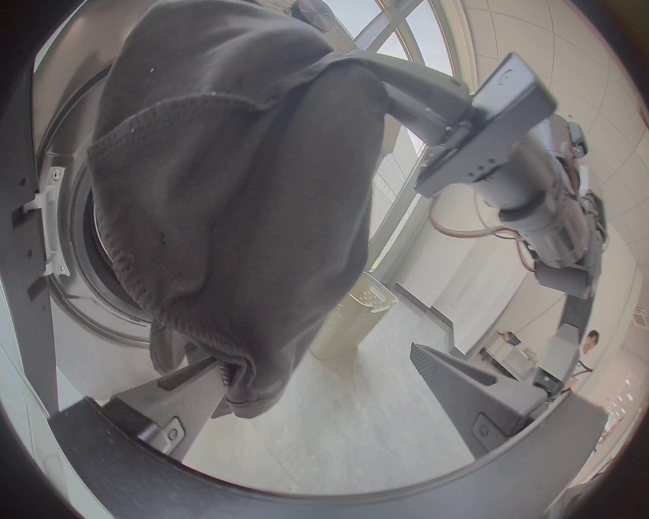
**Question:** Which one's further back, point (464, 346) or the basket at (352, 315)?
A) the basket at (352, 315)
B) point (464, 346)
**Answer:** B

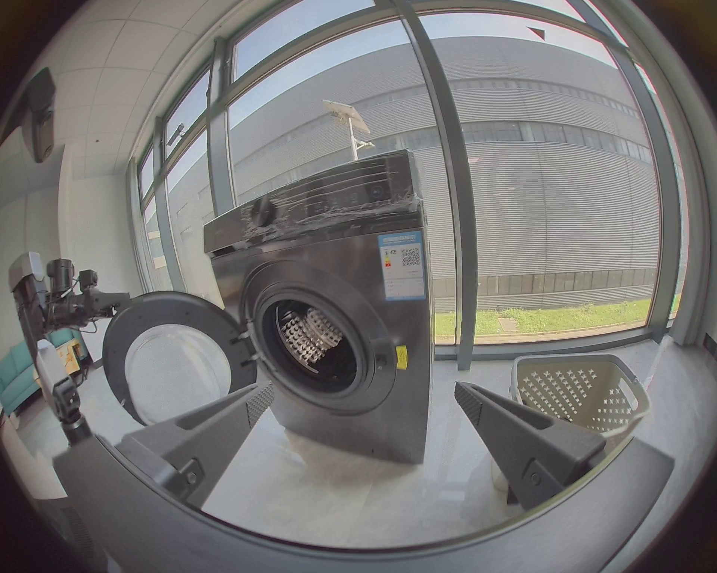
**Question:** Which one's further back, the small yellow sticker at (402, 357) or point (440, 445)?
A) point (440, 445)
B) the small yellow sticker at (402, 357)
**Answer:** A

